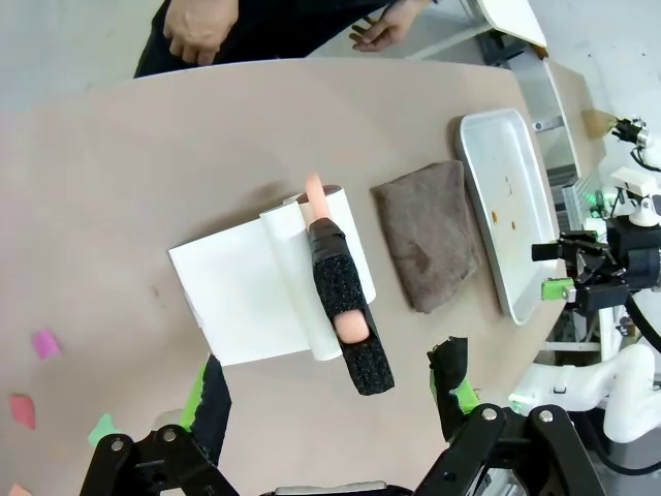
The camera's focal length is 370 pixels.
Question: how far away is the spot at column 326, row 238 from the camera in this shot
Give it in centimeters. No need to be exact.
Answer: Around 20 centimeters.

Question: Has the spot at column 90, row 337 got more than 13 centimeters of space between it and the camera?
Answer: Yes.

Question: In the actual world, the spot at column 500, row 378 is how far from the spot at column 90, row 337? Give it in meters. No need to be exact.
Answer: Around 0.61 meters.

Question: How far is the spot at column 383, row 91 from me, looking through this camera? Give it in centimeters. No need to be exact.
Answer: Around 44 centimeters.

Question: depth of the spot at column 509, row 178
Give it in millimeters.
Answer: Around 661 millimeters.

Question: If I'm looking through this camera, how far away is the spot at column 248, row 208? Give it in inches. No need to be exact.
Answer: Around 12 inches.

